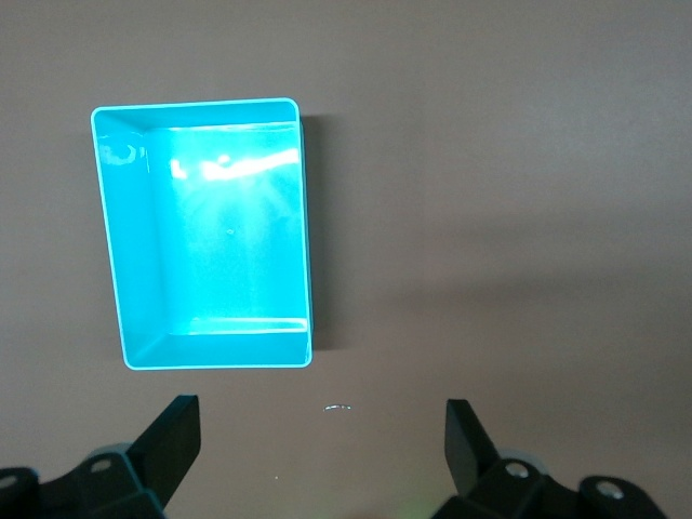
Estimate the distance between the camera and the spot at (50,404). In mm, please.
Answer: 659
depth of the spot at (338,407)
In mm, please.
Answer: 648
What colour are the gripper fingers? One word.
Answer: Black
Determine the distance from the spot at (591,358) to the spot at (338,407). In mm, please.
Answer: 388
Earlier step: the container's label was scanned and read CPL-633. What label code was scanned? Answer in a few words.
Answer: CPL-633
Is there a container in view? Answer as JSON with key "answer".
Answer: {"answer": "yes"}
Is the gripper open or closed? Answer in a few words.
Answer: It is open
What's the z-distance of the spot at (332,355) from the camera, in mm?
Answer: 631
